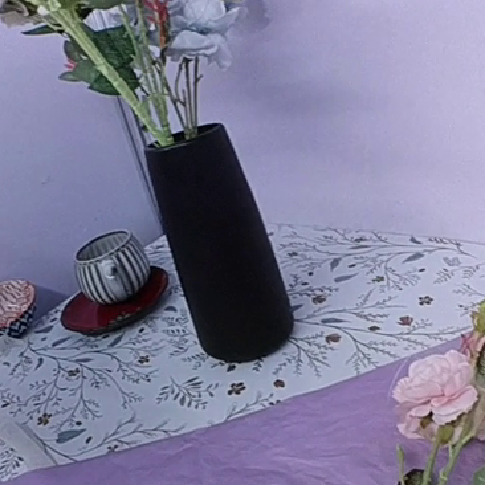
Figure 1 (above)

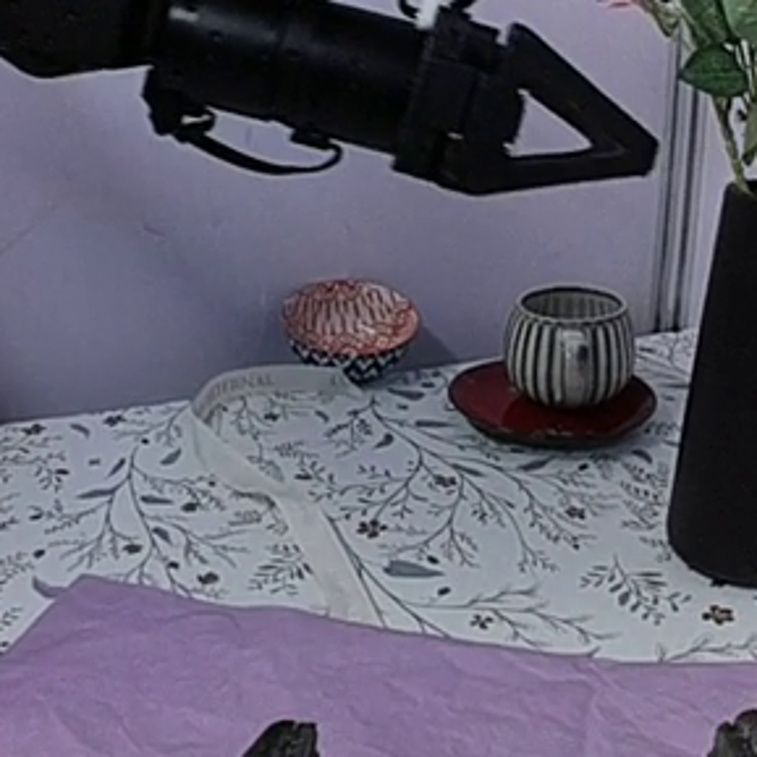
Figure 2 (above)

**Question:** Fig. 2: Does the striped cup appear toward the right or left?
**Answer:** Right.

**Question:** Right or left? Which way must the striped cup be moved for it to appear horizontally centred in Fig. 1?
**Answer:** Right.

